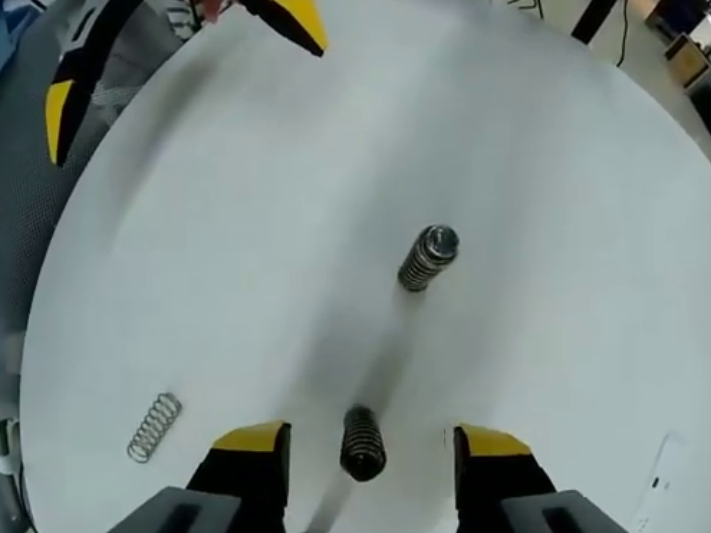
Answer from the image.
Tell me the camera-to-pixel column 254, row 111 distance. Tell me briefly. 7.2 inches from the camera.
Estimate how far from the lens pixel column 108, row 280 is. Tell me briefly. Pixel column 108, row 280 sits about 6.1 inches away.
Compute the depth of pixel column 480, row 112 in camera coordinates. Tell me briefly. Approximately 7.3 inches.
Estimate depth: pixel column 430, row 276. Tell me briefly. Approximately 4.8 inches.
